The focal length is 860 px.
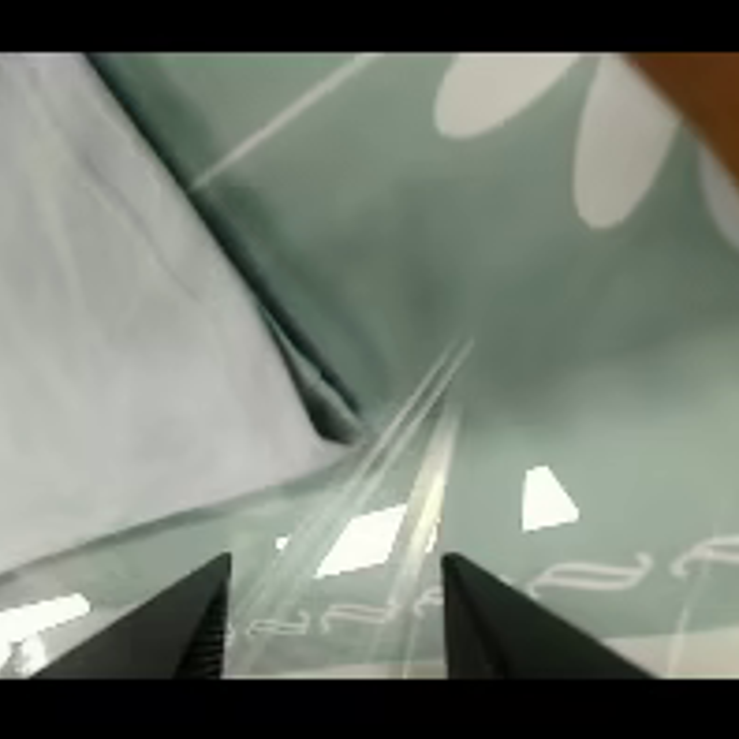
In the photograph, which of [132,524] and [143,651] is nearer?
[143,651]

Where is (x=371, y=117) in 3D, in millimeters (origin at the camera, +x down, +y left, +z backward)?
(-49, 0, -170)

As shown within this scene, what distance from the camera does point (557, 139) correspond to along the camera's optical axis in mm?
158

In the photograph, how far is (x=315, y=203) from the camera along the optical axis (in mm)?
186

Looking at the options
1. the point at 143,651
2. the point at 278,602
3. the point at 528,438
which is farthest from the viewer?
the point at 278,602

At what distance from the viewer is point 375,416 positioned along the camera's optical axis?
213 millimetres

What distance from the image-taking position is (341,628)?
0.269m

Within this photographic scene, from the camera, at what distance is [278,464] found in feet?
0.779

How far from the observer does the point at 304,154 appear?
18.0cm

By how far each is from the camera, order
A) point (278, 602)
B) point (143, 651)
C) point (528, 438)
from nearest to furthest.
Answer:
1. point (143, 651)
2. point (528, 438)
3. point (278, 602)

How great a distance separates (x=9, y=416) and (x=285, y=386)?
0.371 feet

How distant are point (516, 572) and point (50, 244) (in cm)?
15.0

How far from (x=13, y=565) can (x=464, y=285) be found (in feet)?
0.808

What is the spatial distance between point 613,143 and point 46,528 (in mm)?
245

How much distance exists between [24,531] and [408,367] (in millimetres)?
193

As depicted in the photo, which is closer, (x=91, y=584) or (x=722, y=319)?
(x=722, y=319)

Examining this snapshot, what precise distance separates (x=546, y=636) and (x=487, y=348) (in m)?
0.066

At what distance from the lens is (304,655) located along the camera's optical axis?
28.7 cm

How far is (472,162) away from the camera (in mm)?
167

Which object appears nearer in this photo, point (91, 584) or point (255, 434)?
point (255, 434)

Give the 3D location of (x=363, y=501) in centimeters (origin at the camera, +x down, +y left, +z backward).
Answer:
(3.6, 0.2, -23.2)

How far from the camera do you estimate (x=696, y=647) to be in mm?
212

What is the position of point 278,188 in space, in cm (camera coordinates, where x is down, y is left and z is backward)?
(-3.9, 2.0, -18.7)
